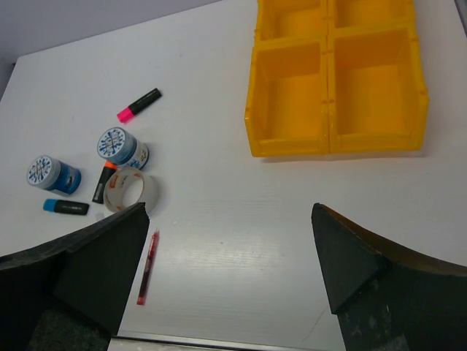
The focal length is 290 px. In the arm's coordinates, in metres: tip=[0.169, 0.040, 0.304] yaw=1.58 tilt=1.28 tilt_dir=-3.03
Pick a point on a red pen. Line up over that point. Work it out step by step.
Red pen: at (155, 241)
Where the gripper would land: (303, 263)
Offset right in the picture ≈ -0.246 m
Offset up in the picture ≈ 0.041 m
Picture right, in the arm's axes = (cos(yaw), sin(yaw)) = (cos(1.58), sin(1.58)) = (-0.009, 1.000)
Picture up, in the arm's axes = (-sin(yaw), cos(yaw)) = (-1.000, -0.009)
Move = offset right · picture right + offset up · picture up = -0.246 · (-0.009, 1.000) + 0.041 · (-1.000, -0.009) = (-0.039, -0.246) m
New position = tip + move = (0.169, 0.040) + (-0.039, -0.246) = (0.130, -0.206) m
Length of the move = √((-0.039)² + (-0.246)²) = 0.249 m
Lined up already (within 0.02 m)? 0.249 ≥ 0.02, so no
